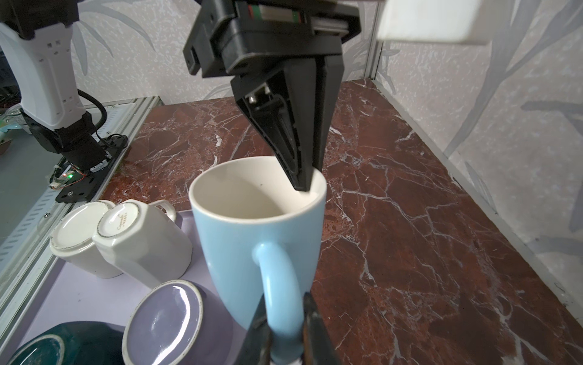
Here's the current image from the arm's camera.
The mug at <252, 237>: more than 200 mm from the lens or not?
No
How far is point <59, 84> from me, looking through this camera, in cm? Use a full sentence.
The distance between the lens and point <59, 84> is 32.3 cm.
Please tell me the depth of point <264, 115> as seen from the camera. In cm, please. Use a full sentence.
In this image, the depth of point <264, 115> is roughly 15.0 cm.
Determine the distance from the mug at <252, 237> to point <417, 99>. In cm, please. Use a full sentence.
The Euclidean distance from the mug at <252, 237> to point <417, 99> measures 58.9 cm.
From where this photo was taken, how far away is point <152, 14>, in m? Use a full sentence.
Along the camera's viewing axis, point <152, 14> is 0.554 m out.
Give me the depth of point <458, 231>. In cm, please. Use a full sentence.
The distance from the camera to point <458, 231> is 32.1 cm.
